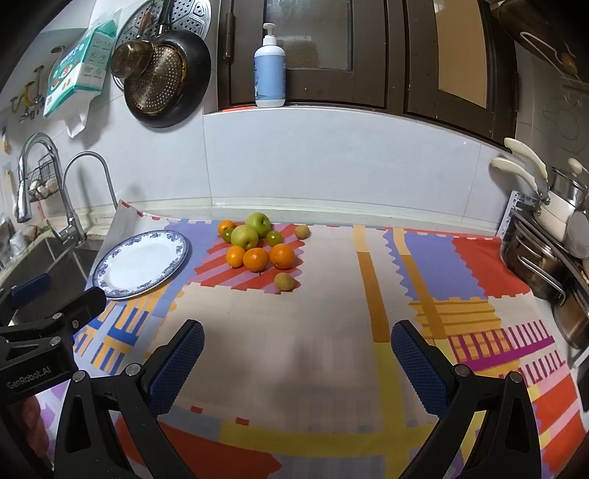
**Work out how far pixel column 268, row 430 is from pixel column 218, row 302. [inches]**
7.5 inches

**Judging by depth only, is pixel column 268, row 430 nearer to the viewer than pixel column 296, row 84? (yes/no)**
Yes

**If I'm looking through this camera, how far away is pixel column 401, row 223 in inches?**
17.7 inches

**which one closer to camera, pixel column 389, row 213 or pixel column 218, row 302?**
Pixel column 218, row 302

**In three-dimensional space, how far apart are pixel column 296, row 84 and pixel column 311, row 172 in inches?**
8.0 inches

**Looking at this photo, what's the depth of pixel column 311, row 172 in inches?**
16.8 inches

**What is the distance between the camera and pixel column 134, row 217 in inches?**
17.5 inches

